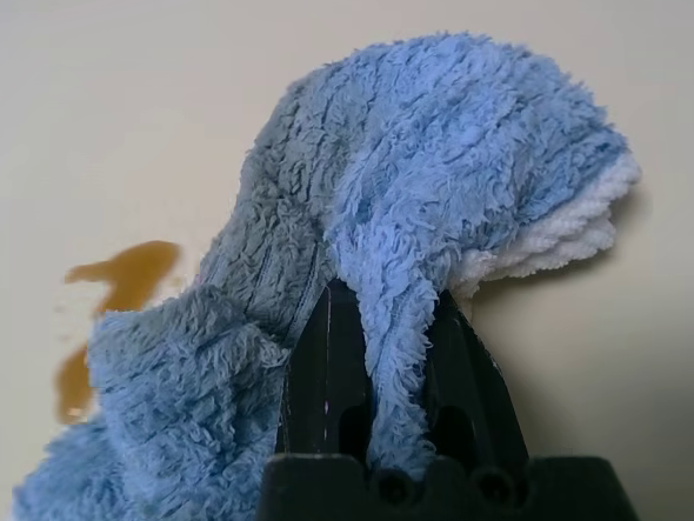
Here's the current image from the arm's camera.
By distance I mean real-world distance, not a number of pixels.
The vector from the point at (515, 54) to the point at (541, 187) has a length of 3 centimeters.
The point at (400, 32) has a depth from the camera of 20 centimeters.
Between the point at (688, 149) and the point at (672, 341), the object deeper in the scene is the point at (688, 149).
Depth comparison of the point at (541, 187) and the point at (15, 365): the farther is the point at (15, 365).
The distance between the lens and the point at (515, 54) is 11 centimeters.
Going straight from the point at (672, 341) to the point at (674, 114) covers 7 centimeters.
Looking through the camera, the point at (674, 114) is about 14 centimeters away.
